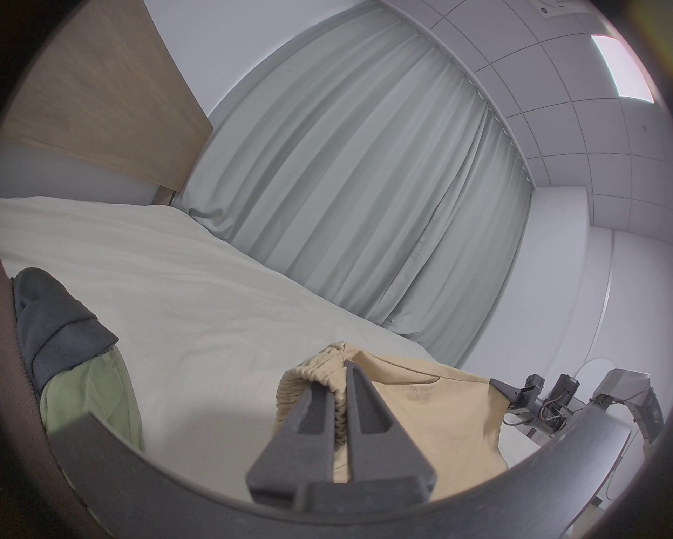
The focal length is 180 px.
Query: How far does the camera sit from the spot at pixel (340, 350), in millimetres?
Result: Roughly 92 millimetres.
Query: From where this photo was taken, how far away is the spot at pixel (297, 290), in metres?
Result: I'd say 0.886 metres.
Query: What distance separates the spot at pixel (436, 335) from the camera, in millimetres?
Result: About 1456 millimetres.
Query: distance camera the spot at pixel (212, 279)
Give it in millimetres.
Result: That's 419 millimetres.
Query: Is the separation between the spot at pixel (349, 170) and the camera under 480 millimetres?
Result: No.
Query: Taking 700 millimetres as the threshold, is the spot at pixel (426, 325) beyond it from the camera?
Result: Yes.
